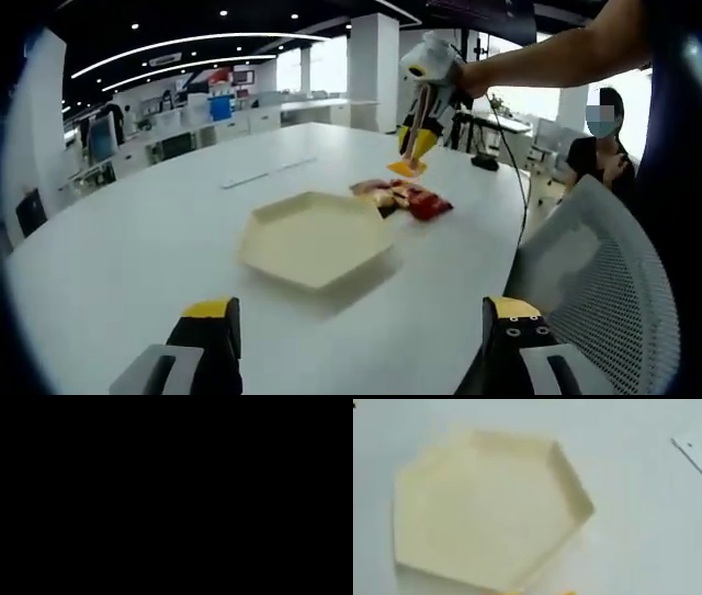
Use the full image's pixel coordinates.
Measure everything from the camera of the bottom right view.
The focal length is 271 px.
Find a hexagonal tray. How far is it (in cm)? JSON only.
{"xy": [487, 506], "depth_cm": 30.0}
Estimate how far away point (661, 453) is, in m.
0.34
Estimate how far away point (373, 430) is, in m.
0.42
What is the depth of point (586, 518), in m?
0.26
